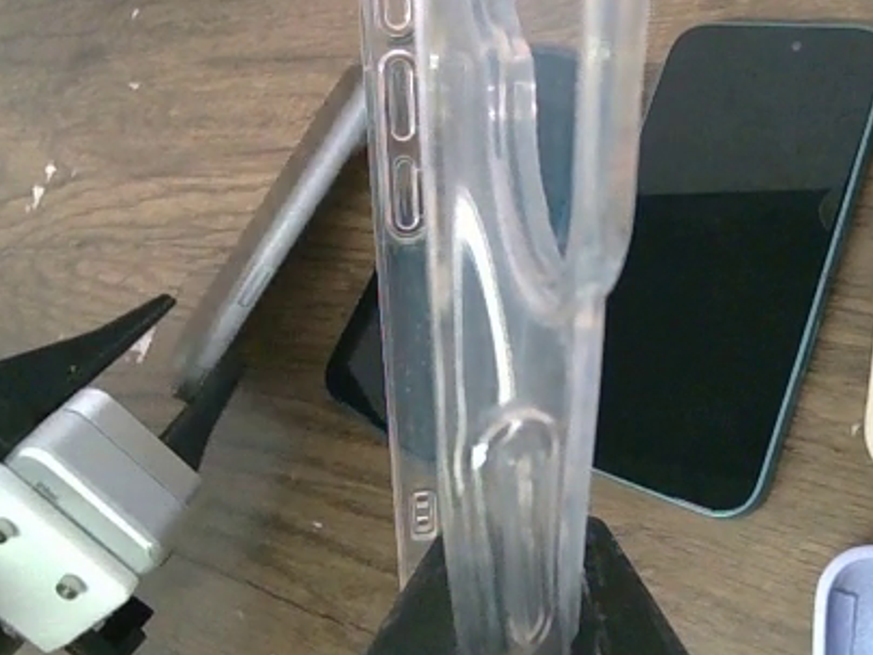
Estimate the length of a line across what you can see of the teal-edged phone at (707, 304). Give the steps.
Real size ~ 14.7 cm
Edges: (653, 492), (790, 23)
Apparent size = sqrt((790 - 653)**2 + (492 - 23)**2) = 489 px
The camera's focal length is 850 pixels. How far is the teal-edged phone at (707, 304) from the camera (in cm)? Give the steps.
Depth = focal length * real size / apparent size = 850 * 14.7 / 489 = 25.6 cm
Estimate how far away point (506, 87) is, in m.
0.053
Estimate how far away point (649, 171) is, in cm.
26.7
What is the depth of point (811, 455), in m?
0.220
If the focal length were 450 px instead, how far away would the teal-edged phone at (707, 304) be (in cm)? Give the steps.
Depth = focal length * real size / apparent size = 450 * 14.7 / 489 = 13.5 cm
